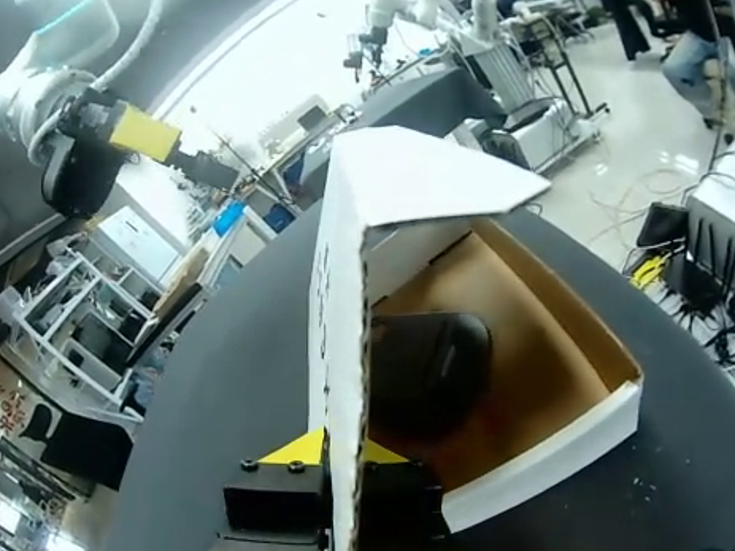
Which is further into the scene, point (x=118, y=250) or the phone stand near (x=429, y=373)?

point (x=118, y=250)

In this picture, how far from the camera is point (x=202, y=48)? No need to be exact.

324 cm

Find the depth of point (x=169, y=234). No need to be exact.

389 cm

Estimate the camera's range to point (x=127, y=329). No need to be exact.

269 cm

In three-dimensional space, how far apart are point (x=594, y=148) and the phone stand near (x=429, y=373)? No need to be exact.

189 cm

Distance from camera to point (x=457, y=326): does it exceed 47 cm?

no

